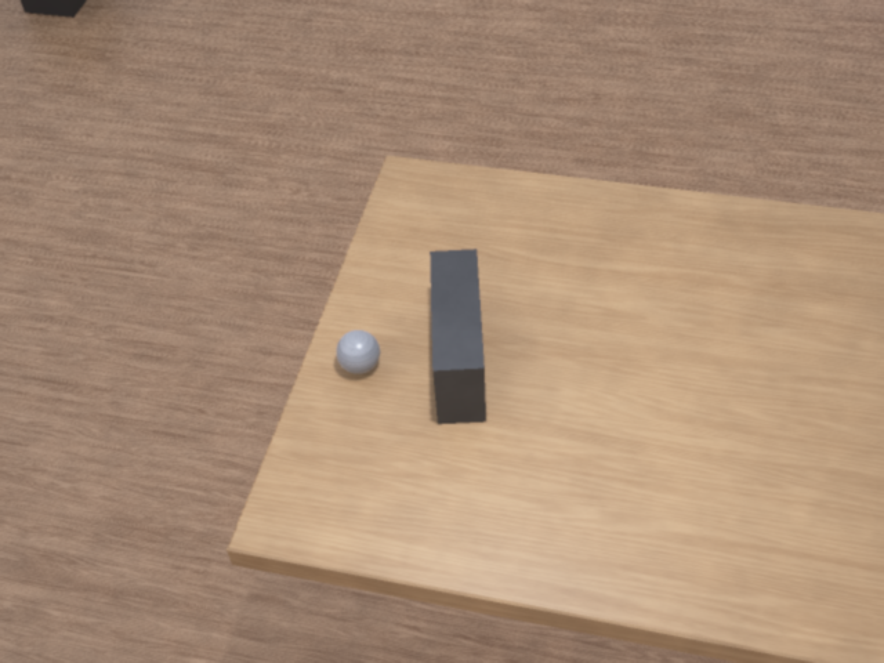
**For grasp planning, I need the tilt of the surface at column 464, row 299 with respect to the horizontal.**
About 0 deg

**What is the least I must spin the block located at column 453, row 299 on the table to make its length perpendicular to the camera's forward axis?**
About 89 deg

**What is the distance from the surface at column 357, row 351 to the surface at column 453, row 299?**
About 10.6 cm

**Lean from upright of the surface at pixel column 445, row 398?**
About 0 deg

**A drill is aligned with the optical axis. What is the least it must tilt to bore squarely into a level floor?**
About 41 deg

